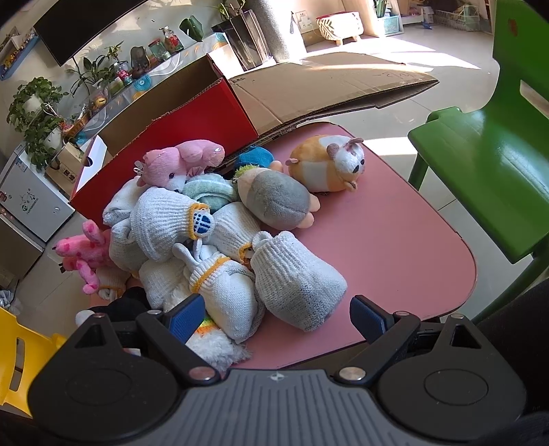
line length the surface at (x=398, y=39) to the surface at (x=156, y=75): 1.604 m
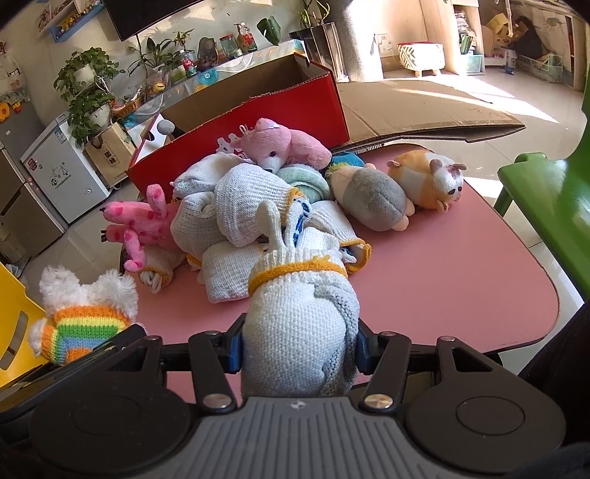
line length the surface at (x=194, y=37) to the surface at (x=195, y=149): 1.682 m
